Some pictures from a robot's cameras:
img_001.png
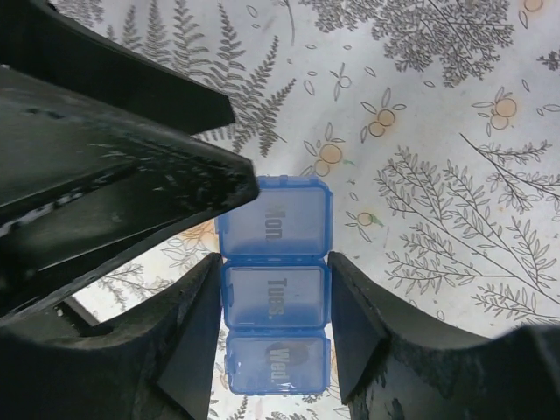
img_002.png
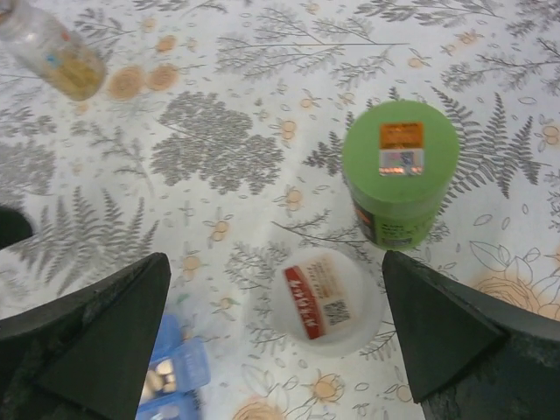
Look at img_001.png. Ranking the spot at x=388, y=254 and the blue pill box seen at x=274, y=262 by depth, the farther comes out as the spot at x=388, y=254.
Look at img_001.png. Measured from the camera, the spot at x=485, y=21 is 7.8 inches away.
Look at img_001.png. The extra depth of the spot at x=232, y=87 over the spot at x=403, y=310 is 5.9 inches.
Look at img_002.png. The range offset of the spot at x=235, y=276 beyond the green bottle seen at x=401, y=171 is 4.7 inches.
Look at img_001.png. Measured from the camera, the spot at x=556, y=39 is 7.5 inches away.
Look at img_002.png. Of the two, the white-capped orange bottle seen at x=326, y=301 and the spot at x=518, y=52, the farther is the spot at x=518, y=52.
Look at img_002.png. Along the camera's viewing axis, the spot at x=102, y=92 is 14.7 inches out.
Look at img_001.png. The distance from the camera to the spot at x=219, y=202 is 4.3 inches.
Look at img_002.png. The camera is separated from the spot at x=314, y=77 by 12.3 inches.
